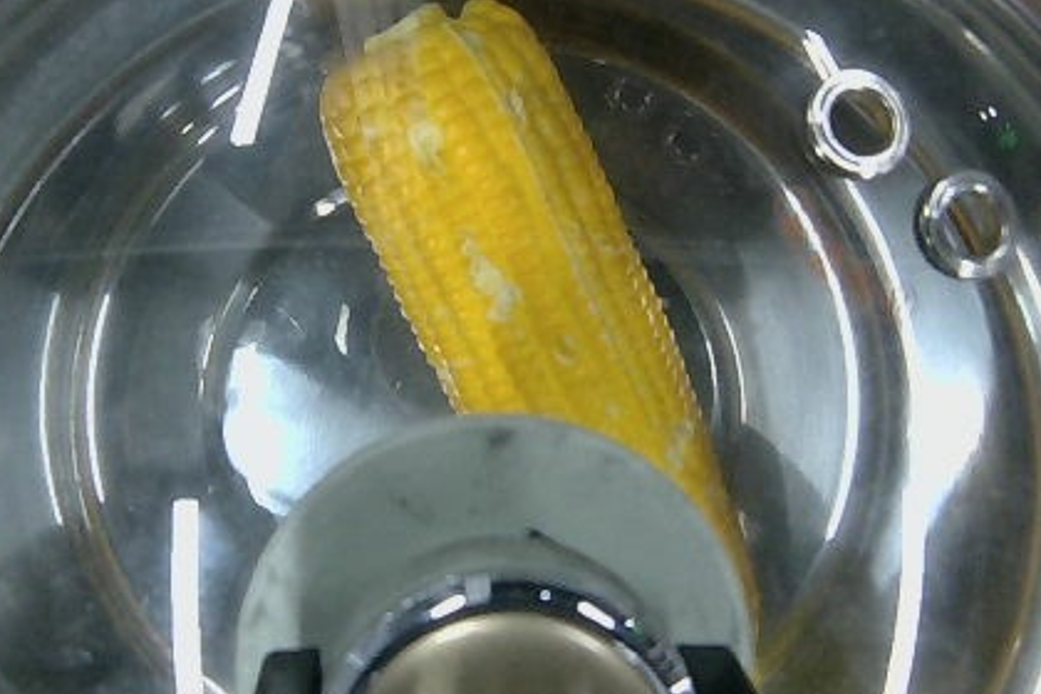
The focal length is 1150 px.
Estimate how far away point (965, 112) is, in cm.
19.4
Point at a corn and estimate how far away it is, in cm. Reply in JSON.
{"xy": [474, 182], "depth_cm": 22.4}
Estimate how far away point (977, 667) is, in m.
0.22
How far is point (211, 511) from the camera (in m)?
0.29
